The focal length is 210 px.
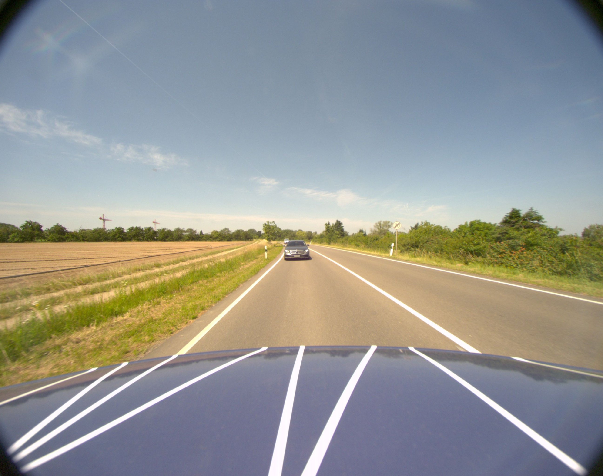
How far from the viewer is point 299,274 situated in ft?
32.6

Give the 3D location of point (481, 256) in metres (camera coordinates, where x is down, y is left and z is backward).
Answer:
(0.94, -10.59, -12.54)

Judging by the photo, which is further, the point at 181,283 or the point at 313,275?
the point at 313,275

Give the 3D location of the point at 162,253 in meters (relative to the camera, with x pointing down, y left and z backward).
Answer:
(1.54, 16.31, -24.69)

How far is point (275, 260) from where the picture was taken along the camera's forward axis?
1701 centimetres

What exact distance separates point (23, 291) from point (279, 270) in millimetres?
8866

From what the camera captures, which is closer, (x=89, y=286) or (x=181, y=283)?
(x=181, y=283)

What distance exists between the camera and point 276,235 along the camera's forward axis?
166 ft

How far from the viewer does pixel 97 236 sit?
248 ft

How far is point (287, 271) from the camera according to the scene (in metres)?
11.0

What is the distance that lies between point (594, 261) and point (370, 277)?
7487 mm

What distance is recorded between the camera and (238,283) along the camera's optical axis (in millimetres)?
8440

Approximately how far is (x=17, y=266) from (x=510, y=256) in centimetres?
2980

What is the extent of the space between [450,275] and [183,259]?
16.8 m

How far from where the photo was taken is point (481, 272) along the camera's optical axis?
9.18m

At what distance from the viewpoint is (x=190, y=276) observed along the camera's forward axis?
8600mm

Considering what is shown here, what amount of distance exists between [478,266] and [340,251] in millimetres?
14458

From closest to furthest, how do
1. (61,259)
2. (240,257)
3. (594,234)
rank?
(594,234) < (240,257) < (61,259)

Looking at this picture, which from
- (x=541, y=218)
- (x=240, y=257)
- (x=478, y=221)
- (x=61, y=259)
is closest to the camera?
(x=240, y=257)

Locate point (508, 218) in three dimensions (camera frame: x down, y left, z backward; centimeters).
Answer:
(-464, -4330, -4459)

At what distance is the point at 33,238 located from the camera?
6775cm

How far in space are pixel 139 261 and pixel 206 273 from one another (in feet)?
33.3

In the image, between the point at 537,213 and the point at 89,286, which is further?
the point at 537,213
